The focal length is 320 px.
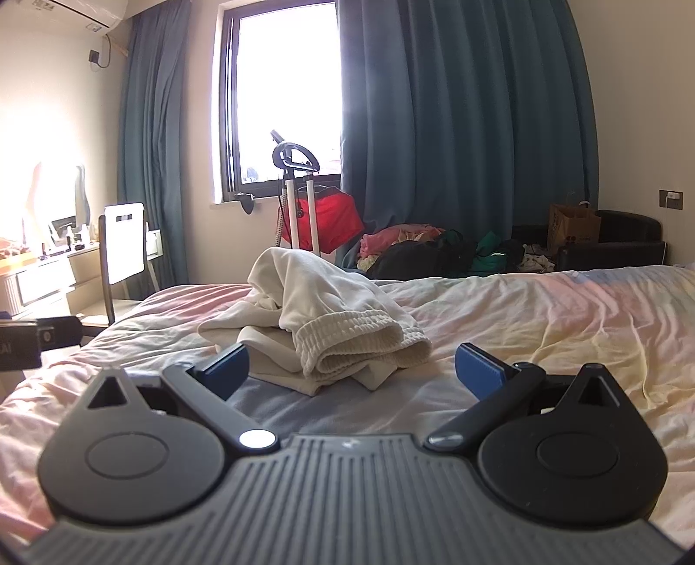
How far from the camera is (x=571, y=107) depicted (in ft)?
4.474

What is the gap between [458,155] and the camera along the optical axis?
1.528 meters

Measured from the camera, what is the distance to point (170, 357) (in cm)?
45.2

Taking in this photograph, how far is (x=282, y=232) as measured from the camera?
4.433 ft

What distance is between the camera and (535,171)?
4.897 ft

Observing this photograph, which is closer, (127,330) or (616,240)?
(127,330)

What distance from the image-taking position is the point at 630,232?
3.823 feet

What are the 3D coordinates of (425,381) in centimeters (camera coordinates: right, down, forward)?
(8.9, 13.8, 38.1)

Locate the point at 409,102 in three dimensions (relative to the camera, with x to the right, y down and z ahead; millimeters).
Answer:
(282, -860, 1483)

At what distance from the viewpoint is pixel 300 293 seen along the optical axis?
397 mm

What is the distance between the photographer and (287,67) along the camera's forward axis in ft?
5.600

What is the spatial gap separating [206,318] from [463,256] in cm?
95.7

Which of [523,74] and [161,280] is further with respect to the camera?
[161,280]

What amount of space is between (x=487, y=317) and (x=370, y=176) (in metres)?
1.185

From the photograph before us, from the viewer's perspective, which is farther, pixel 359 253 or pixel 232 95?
pixel 232 95

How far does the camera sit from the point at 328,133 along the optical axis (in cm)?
175.8

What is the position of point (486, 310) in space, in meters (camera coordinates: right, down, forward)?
(0.246, 0.073, 0.566)

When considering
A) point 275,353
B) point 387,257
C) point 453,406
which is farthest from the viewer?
point 387,257

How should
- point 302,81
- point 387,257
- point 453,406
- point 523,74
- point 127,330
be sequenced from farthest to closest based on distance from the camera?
point 302,81
point 523,74
point 387,257
point 127,330
point 453,406

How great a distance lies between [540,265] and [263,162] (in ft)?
5.340

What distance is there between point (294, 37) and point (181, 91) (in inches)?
33.35

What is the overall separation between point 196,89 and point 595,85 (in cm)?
251.2

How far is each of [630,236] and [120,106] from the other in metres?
3.351
